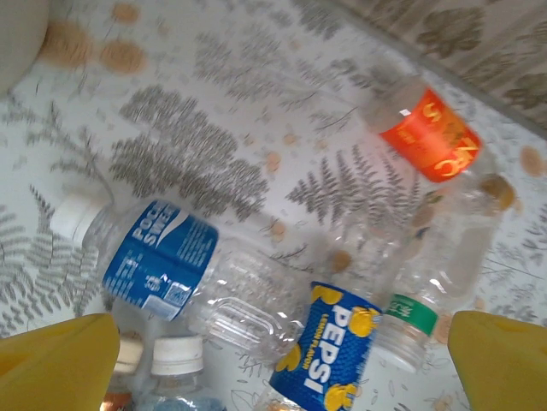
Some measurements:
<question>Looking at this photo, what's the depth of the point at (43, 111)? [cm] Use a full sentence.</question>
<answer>Relative to the camera, the point at (43, 111) sits at a depth of 23.1 centimeters.</answer>
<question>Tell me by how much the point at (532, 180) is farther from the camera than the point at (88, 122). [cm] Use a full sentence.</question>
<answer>The range offset of the point at (532, 180) beyond the point at (88, 122) is 15.8 centimeters.</answer>
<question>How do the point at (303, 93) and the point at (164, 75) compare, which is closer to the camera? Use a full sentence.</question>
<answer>Weighing the point at (303, 93) against the point at (164, 75) for camera distance, the nearer is the point at (164, 75).</answer>
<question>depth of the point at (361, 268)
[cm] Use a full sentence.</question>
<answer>The z-distance from the camera to the point at (361, 268) is 29.5 centimeters.</answer>
